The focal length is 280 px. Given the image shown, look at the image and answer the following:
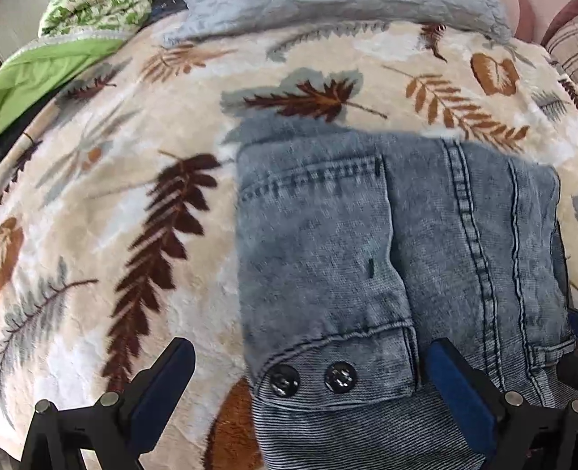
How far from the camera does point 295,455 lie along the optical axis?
8.9 centimetres

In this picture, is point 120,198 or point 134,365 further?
point 120,198

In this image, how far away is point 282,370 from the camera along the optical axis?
0.107m

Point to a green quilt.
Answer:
[64,44]

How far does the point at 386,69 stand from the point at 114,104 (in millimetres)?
346

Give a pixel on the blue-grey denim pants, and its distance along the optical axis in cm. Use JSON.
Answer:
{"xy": [400, 275], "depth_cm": 12.0}

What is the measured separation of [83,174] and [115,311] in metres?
0.166

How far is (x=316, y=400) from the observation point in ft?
0.328

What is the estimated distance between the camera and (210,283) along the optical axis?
0.547ft

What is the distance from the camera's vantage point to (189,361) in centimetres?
10.1

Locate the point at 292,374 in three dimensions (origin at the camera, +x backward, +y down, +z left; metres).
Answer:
(-0.105, 0.059, -0.001)

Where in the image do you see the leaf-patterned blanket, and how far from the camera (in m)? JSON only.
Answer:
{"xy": [100, 203], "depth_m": 0.197}

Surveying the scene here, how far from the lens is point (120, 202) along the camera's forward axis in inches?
7.83

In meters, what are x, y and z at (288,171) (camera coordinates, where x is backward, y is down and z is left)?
(-0.146, -0.034, 0.000)

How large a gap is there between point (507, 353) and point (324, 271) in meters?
0.104

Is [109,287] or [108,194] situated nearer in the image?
[109,287]

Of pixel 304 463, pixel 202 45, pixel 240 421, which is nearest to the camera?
pixel 304 463

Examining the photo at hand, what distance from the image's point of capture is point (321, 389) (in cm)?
10.2

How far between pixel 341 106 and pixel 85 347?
0.295 metres

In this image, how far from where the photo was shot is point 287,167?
14.7 centimetres
